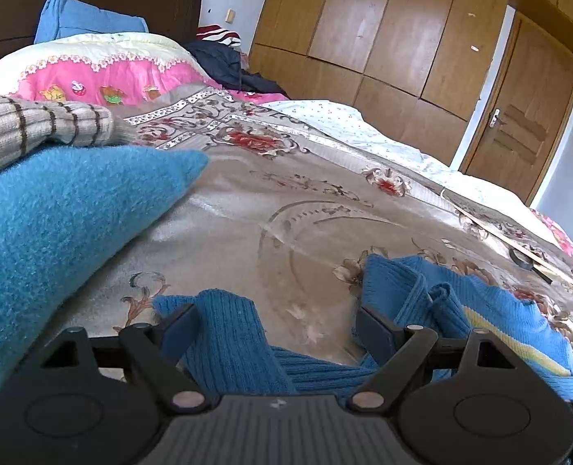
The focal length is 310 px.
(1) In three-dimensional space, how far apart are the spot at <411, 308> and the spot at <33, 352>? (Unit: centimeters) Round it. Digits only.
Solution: 24
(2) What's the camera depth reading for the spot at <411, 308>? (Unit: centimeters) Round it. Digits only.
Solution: 20
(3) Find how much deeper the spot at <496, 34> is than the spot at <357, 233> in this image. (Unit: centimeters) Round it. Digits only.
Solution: 106
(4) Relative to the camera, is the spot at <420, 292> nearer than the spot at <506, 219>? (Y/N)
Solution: Y
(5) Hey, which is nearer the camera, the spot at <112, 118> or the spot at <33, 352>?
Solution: spot at <33, 352>
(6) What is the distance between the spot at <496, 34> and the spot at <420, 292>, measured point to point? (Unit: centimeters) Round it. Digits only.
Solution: 232
